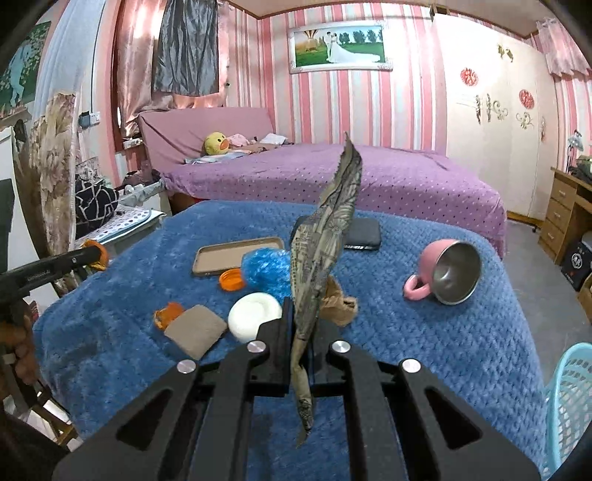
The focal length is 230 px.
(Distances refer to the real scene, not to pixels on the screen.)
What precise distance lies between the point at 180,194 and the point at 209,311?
1400 mm

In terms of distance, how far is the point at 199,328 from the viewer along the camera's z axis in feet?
0.686

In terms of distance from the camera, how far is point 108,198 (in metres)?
0.662

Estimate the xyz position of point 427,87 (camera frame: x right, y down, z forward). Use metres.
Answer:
(1.548, -1.849, 1.902)

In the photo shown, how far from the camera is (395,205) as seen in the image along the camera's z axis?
35.33 inches

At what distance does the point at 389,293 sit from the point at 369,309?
0.135 feet

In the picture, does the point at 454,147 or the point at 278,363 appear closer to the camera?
the point at 278,363

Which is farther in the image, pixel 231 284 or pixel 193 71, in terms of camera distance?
pixel 193 71

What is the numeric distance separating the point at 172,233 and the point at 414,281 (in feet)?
1.525

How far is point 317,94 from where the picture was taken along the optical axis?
2.472 meters

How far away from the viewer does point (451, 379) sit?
14.7 centimetres

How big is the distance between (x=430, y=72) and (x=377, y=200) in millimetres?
2387

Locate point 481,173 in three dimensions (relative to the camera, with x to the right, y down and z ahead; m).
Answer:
(1.844, -0.700, 1.645)

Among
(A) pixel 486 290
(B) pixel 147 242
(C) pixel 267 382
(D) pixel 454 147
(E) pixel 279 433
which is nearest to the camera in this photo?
(C) pixel 267 382

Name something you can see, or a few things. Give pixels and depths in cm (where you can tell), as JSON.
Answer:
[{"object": "basket", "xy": [570, 400]}, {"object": "wooden desk", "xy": [566, 211]}, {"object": "wrapper", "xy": [326, 237]}, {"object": "black rectangular wallet", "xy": [365, 234], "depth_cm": 37.0}, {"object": "fluffy blue blanket", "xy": [426, 333], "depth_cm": 20.3}, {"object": "yellow plush duck", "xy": [217, 144], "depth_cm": 178.7}]

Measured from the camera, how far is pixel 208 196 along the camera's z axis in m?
1.290

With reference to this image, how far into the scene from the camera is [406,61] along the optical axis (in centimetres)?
183.1

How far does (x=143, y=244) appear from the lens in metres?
0.415
